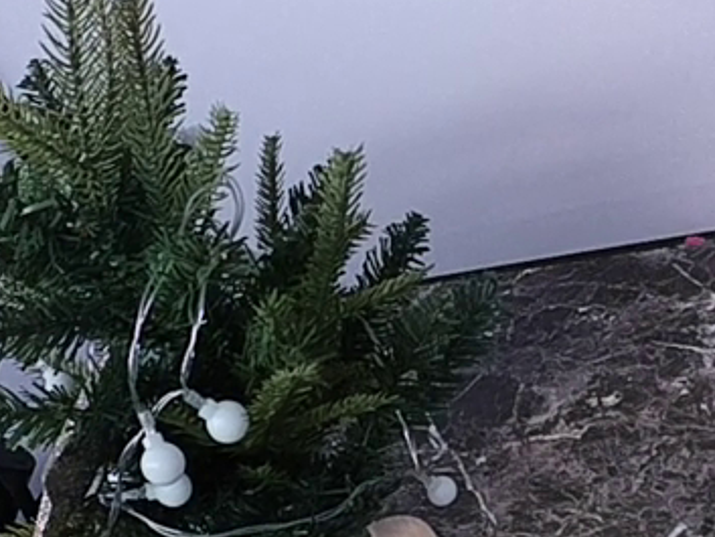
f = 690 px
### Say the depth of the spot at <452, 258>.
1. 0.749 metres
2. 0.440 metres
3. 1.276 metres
1

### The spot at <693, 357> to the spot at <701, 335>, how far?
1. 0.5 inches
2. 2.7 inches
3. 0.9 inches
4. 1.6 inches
3

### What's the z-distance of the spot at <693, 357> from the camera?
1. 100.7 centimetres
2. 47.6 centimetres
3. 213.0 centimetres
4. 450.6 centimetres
2

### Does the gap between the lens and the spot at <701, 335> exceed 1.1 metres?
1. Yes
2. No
2

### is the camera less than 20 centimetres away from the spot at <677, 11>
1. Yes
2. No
2

